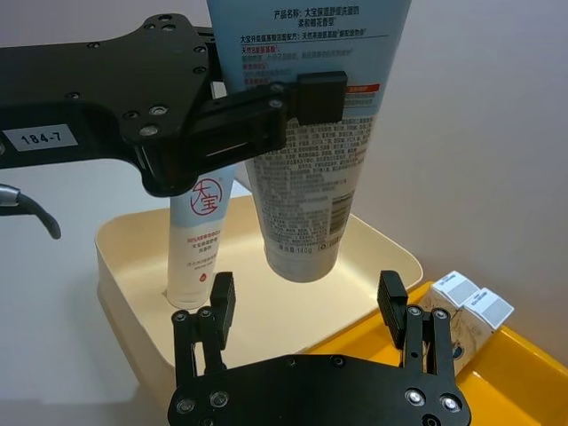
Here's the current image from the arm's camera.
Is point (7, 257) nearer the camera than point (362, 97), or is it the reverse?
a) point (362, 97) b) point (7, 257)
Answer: a) point (362, 97)
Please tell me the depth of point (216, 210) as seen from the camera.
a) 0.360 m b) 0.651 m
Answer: a) 0.360 m
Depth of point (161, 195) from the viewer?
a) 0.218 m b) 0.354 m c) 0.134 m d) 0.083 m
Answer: c) 0.134 m
